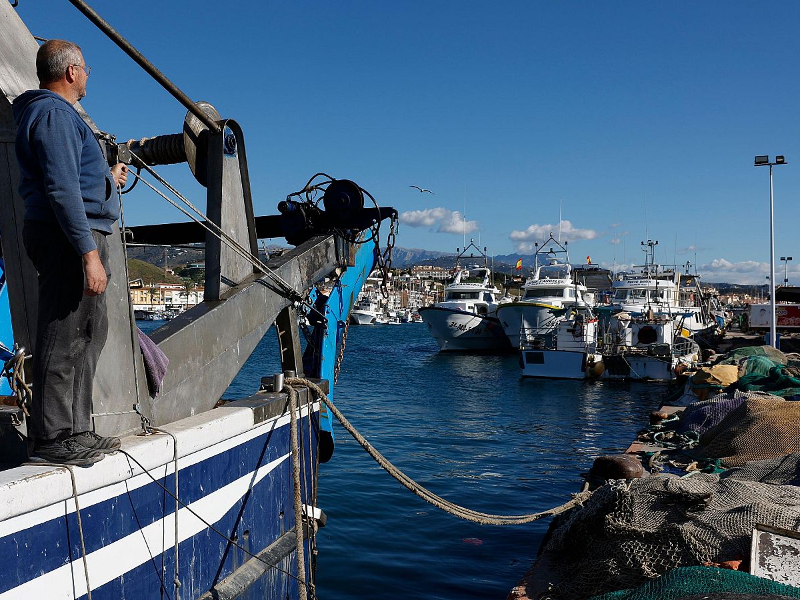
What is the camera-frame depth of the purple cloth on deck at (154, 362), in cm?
401.2
